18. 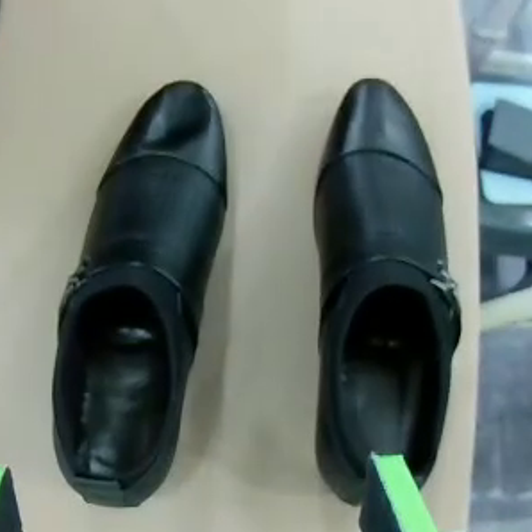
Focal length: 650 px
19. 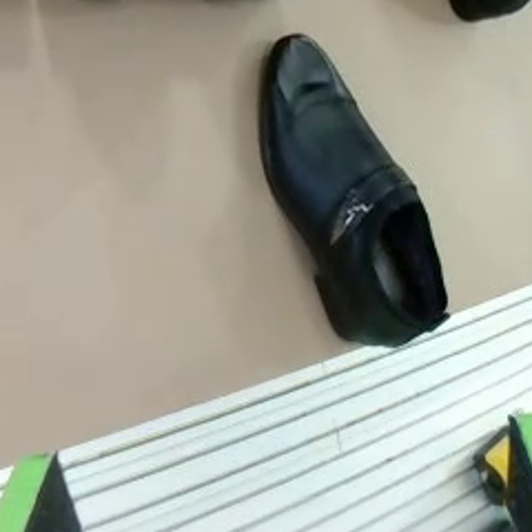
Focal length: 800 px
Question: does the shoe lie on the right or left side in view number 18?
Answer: left

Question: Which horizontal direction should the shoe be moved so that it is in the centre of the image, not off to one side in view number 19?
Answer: left

